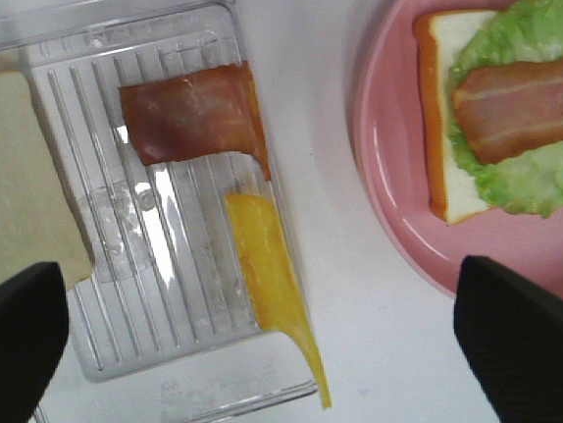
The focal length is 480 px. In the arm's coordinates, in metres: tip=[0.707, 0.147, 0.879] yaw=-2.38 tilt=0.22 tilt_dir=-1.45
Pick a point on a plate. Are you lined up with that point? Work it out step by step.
Plate: at (536, 246)
Where the gripper would land: (220, 174)
Error right in the image ≈ 0.184 m
Error up in the image ≈ -0.043 m
Image right, in the arm's axes = (cos(yaw), sin(yaw)) = (cos(-2.38), sin(-2.38)) = (-0.724, -0.690)
Image up, in the arm's axes = (-sin(yaw), cos(yaw)) = (0.690, -0.724)
Move = error right × image right + error up × image up = 0.184 × (-0.724, -0.690) + (-0.043) × (0.690, -0.724) = (-0.163, -0.096) m
New position = tip + move = (0.707, 0.147) + (-0.163, -0.096) = (0.544, 0.051) m
Length of the move = √((-0.163)² + (-0.096)²) = 0.189 m
Lined up (within 0.02 m)? 0.189 ≥ 0.02, so no
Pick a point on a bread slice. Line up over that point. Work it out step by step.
Bread slice: at (442, 32)
Where the gripper would land: (220, 174)
Error right in the image ≈ 0.108 m
Error up in the image ≈ 0.075 m
Image right, in the arm's axes = (cos(yaw), sin(yaw)) = (cos(-2.38), sin(-2.38)) = (-0.724, -0.690)
Image up, in the arm's axes = (-sin(yaw), cos(yaw)) = (0.690, -0.724)
Move = error right × image right + error up × image up = 0.108 × (-0.724, -0.690) + 0.075 × (0.690, -0.724) = (-0.026, -0.129) m
New position = tip + move = (0.707, 0.147) + (-0.026, -0.129) = (0.681, 0.018) m
Length of the move = √((-0.026)² + (-0.129)²) = 0.132 m
Lined up before moving (within 0.02 m)? 0.132 ≥ 0.02, so no
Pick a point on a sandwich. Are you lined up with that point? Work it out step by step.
Sandwich: at (499, 69)
Where the gripper would land: (220, 174)
Error right in the image ≈ 0.134 m
Error up in the image ≈ 0.058 m
Image right, in the arm's axes = (cos(yaw), sin(yaw)) = (cos(-2.38), sin(-2.38)) = (-0.724, -0.690)
Image up, in the arm's axes = (-sin(yaw), cos(yaw)) = (0.690, -0.724)
Move = error right × image right + error up × image up = 0.134 × (-0.724, -0.690) + 0.058 × (0.690, -0.724) = (-0.057, -0.134) m
New position = tip + move = (0.707, 0.147) + (-0.057, -0.134) = (0.650, 0.013) m
Length of the move = √((-0.057)² + (-0.134)²) = 0.146 m
Lined up (within 0.02 m)? 0.146 ≥ 0.02, so no
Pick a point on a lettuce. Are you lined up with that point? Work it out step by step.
Lettuce: at (536, 30)
Where the gripper would land: (220, 174)
Error right in the image ≈ 0.154 m
Error up in the image ≈ 0.077 m
Image right, in the arm's axes = (cos(yaw), sin(yaw)) = (cos(-2.38), sin(-2.38)) = (-0.724, -0.690)
Image up, in the arm's axes = (-sin(yaw), cos(yaw)) = (0.690, -0.724)
Move = error right × image right + error up × image up = 0.154 × (-0.724, -0.690) + 0.077 × (0.690, -0.724) = (-0.058, -0.162) m
New position = tip + move = (0.707, 0.147) + (-0.058, -0.162) = (0.649, -0.015) m
Length of the move = √((-0.058)² + (-0.162)²) = 0.172 m
Lined up (within 0.02 m)? 0.172 ≥ 0.02, so no
